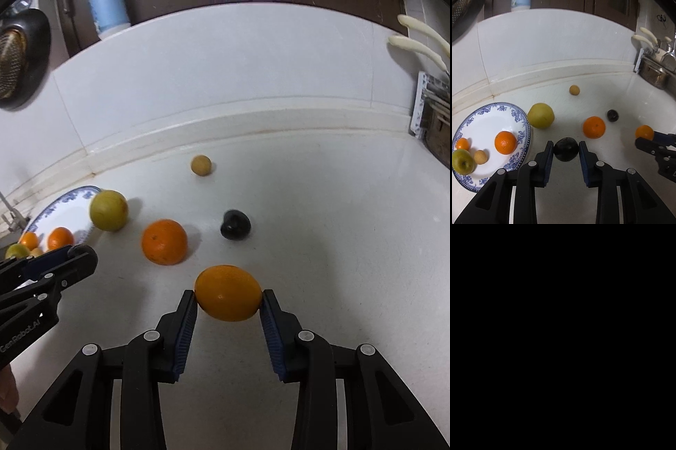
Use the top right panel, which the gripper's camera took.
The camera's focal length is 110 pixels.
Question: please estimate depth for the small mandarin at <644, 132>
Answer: 127 millimetres.

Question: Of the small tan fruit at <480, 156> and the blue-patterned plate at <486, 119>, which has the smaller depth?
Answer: The small tan fruit.

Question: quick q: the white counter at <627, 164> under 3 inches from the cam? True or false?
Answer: False.

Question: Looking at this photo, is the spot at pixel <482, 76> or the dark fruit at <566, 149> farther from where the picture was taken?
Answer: The spot at pixel <482, 76>.

